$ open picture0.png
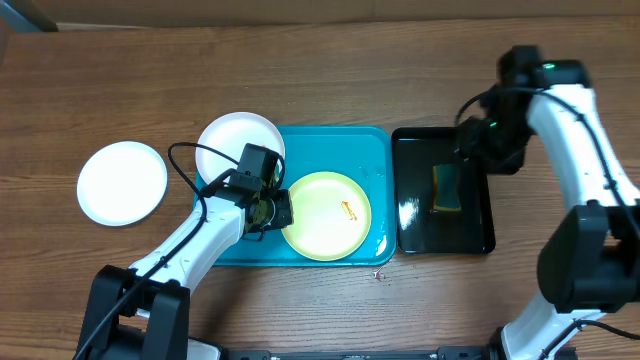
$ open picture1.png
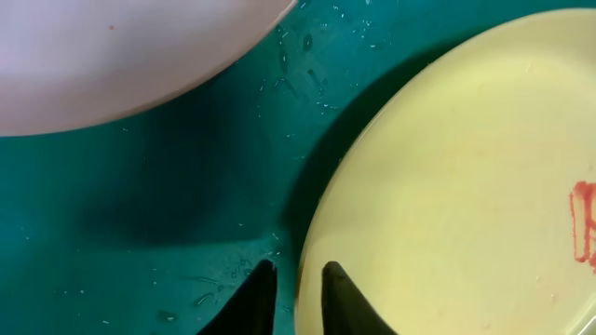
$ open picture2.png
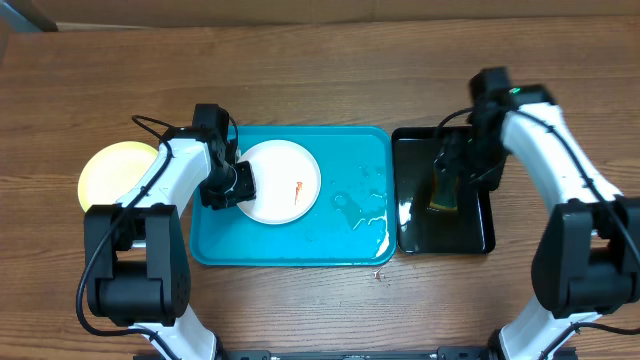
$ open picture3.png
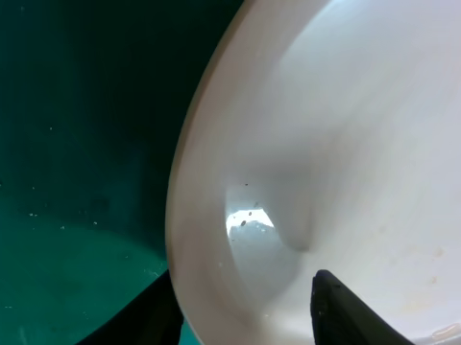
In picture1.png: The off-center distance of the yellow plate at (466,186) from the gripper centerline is 0.068 m to the right.
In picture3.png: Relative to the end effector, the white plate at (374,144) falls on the right.
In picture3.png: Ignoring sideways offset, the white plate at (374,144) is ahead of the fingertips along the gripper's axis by 0.017 m.
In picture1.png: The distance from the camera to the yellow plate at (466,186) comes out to 0.122 m.
